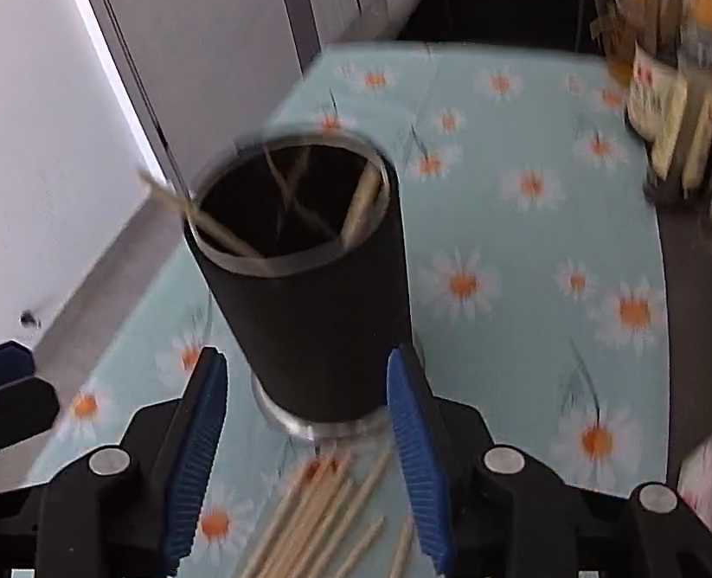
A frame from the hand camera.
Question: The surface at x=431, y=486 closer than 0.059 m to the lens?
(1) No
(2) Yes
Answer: 1

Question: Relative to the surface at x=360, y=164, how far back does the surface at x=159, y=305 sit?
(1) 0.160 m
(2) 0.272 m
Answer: 1

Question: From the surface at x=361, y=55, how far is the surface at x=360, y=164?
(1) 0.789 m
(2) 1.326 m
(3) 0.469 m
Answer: 3

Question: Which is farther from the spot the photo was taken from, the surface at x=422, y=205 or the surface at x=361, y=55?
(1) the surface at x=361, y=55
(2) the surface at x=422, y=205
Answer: 1

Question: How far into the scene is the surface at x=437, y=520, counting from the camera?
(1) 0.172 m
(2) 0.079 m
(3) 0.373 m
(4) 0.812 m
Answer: 2

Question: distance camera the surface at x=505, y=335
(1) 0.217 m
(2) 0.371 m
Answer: 2

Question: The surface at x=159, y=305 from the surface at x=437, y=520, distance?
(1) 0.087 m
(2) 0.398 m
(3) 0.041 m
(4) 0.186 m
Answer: 2

